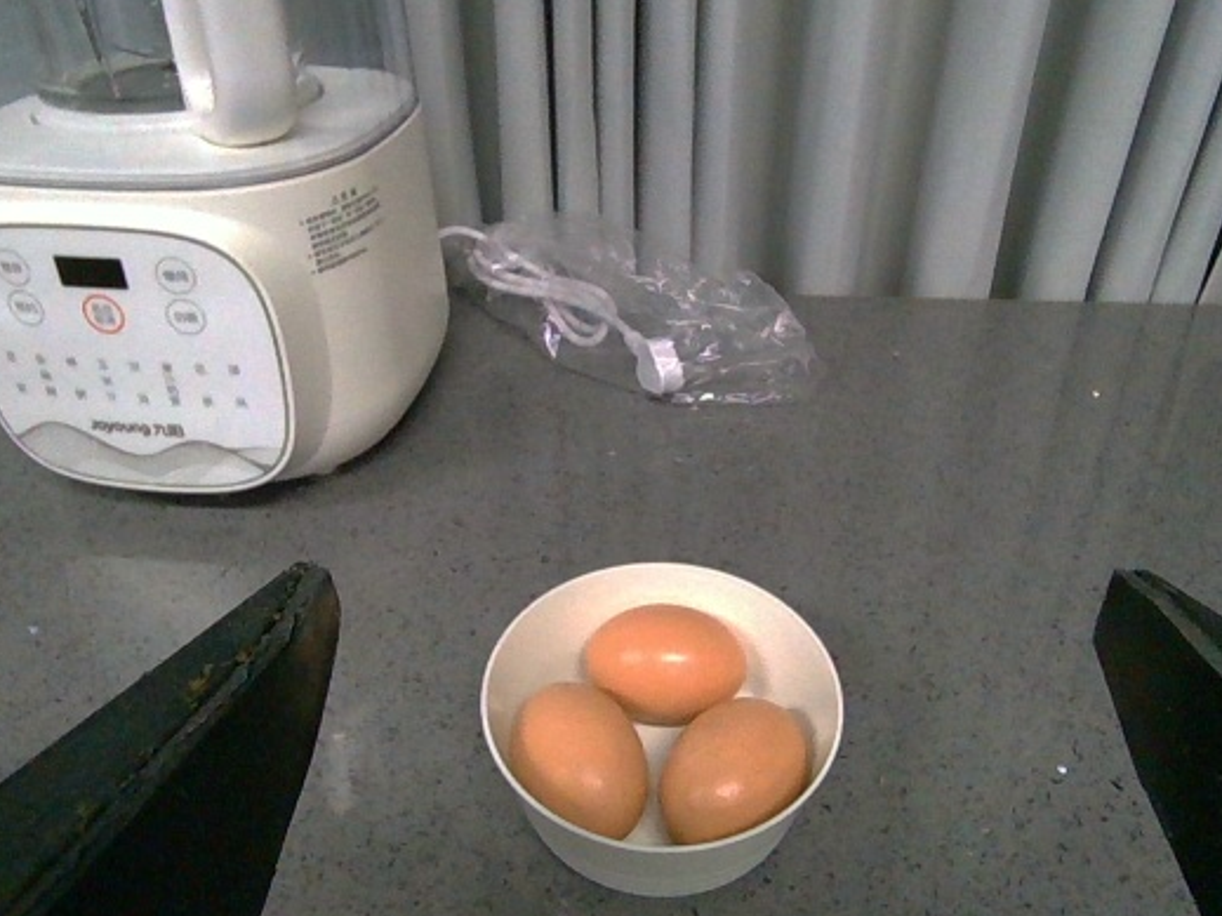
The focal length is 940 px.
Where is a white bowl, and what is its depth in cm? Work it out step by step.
Pixel: (538, 653)
Opposite edges: (558, 855), (750, 584)
Span in the image = √((750 − 558)² + (855 − 584)²) = 332 px
Physical span ≈ 11.6 cm
Distance = focal length × physical span / span in the image = 940 × 11.6 / 332 = 32.8 cm
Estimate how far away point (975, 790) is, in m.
0.328
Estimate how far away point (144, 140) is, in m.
0.398
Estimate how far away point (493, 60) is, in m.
0.614
